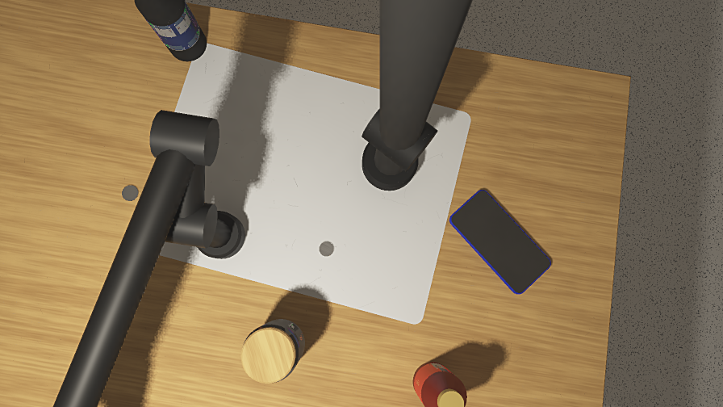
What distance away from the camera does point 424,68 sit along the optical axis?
12.90 inches

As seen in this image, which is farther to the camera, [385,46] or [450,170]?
[450,170]

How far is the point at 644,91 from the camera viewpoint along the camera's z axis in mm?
1709

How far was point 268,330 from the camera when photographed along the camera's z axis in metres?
0.64

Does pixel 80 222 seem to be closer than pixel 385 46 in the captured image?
No

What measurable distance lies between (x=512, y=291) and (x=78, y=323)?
64.1 centimetres

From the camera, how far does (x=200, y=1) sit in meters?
1.71

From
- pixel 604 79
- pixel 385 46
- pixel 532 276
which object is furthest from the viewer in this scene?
pixel 604 79

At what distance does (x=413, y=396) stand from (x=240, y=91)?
0.53 meters

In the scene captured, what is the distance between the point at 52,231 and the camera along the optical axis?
78.1cm

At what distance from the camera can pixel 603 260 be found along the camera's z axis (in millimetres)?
798

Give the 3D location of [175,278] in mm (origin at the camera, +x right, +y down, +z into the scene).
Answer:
(-277, 111, 776)

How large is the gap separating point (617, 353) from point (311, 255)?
1.22 meters

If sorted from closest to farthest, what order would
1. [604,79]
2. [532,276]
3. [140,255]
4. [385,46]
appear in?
1. [385,46]
2. [140,255]
3. [532,276]
4. [604,79]

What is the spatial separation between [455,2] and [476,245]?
0.58 m

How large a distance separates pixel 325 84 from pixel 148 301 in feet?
1.39

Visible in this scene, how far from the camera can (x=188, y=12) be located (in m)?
0.73

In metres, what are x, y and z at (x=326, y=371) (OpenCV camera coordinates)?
(-0.051, 0.245, 0.762)

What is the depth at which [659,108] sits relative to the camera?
1702mm

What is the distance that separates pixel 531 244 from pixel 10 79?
0.85 meters

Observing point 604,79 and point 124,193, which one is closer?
point 124,193

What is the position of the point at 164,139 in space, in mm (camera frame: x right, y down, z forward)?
(-203, -66, 537)

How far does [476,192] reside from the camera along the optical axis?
31.57 inches
